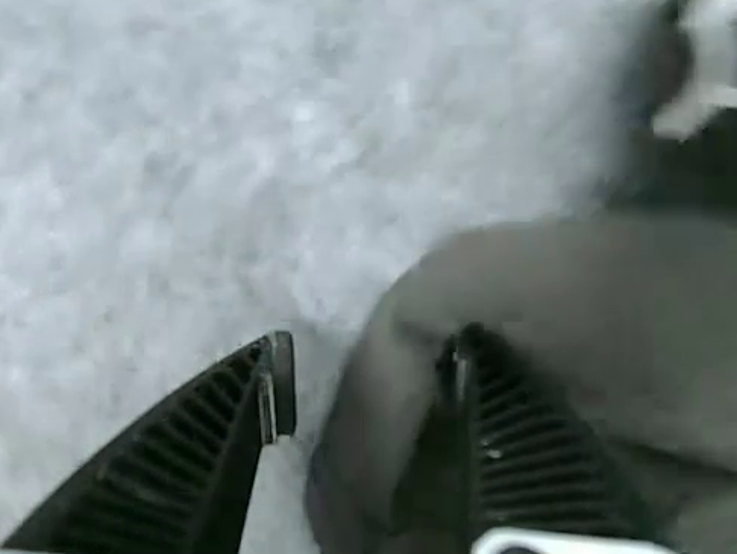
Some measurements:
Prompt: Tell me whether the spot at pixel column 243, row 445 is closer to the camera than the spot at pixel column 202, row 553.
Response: No.

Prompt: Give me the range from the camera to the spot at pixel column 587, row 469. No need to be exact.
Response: 9 centimetres.

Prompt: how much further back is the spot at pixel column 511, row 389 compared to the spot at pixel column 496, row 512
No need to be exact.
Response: 2 centimetres.

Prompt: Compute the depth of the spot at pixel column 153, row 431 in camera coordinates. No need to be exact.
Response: 10 centimetres.

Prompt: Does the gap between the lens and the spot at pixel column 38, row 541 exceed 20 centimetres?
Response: No.

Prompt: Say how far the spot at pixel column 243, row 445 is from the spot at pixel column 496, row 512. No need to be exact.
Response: 4 centimetres.

